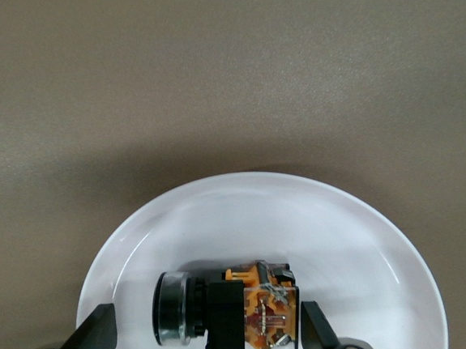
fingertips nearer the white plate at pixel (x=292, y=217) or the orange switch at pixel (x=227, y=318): orange switch
